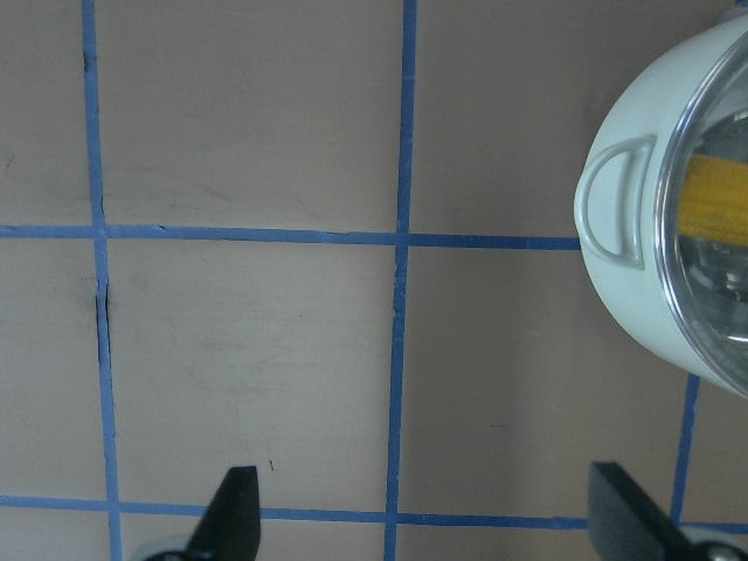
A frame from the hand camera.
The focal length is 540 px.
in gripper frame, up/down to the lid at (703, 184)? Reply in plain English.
Looks like 3.9 inches up.
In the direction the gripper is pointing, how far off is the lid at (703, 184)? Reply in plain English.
6.9 inches more.
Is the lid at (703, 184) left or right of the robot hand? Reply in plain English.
The lid at (703, 184)? right.
